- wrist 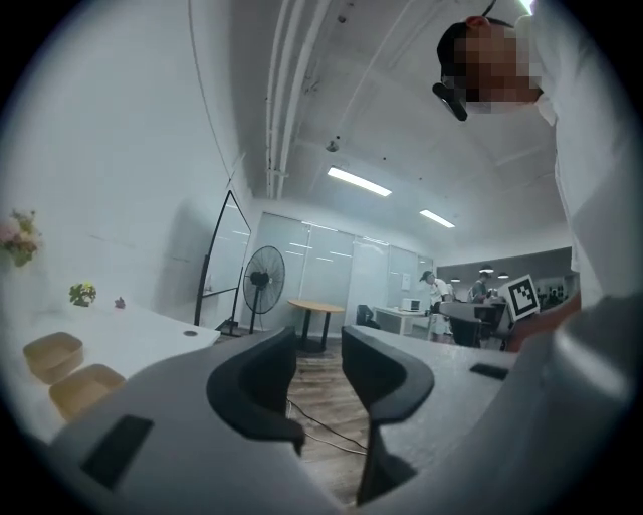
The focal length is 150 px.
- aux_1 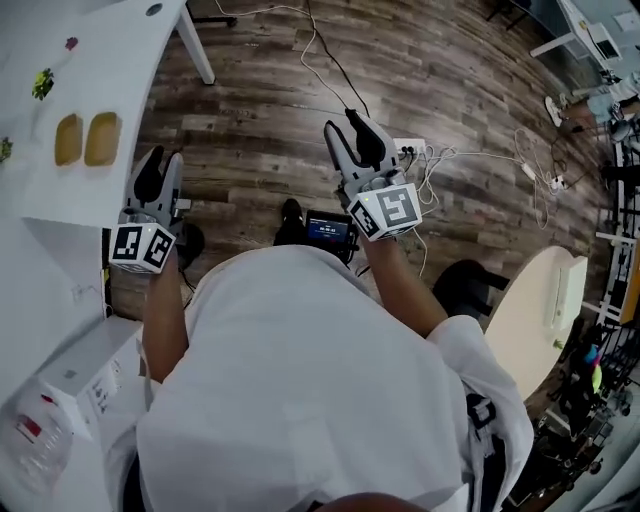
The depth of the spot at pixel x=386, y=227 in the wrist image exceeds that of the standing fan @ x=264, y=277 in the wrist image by 8.3 ft.
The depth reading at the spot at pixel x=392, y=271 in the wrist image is 13.5 ft.
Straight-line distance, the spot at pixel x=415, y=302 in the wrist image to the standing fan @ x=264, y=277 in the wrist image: 11.1 ft.
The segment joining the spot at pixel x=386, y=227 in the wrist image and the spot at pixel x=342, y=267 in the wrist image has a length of 6.5 ft.
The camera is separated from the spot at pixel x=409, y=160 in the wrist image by 9.0 ft.
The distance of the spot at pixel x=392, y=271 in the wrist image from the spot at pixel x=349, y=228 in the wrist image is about 5.8 ft.
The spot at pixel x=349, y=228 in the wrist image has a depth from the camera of 13.0 ft.
